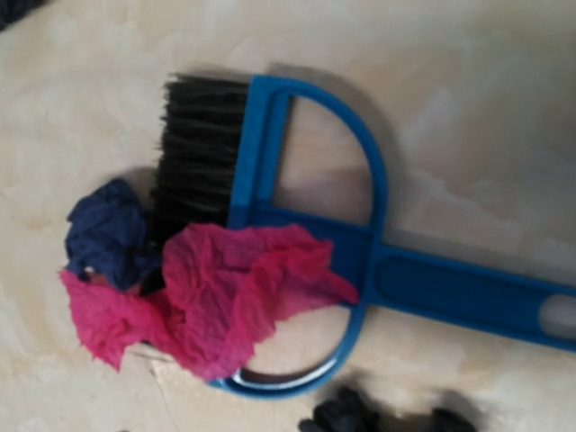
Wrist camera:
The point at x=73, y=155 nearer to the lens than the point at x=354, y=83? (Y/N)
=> N
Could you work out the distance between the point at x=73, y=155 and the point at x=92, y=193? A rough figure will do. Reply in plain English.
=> Roughly 3 cm in a straight line.
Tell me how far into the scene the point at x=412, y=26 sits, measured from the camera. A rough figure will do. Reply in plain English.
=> Its depth is about 13 cm.
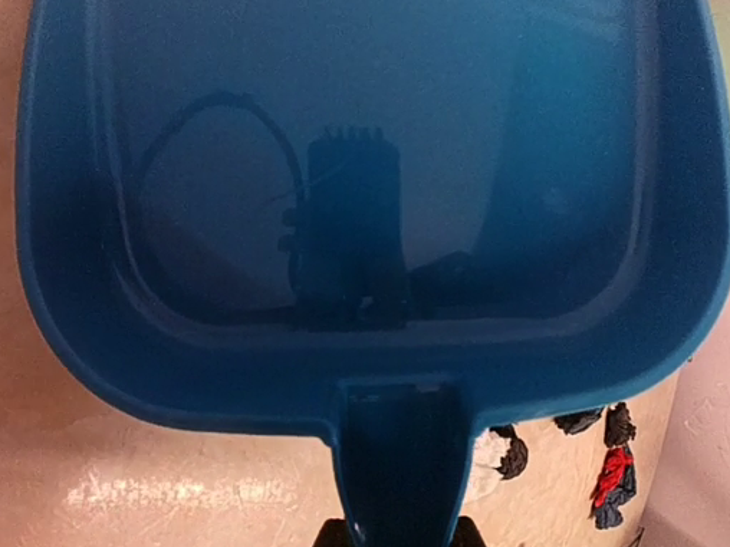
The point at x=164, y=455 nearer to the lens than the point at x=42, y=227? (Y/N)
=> N
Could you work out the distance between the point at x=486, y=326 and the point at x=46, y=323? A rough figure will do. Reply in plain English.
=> Roughly 7 cm in a straight line.
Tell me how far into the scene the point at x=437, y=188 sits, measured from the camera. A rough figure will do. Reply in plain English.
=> Its depth is about 9 cm.
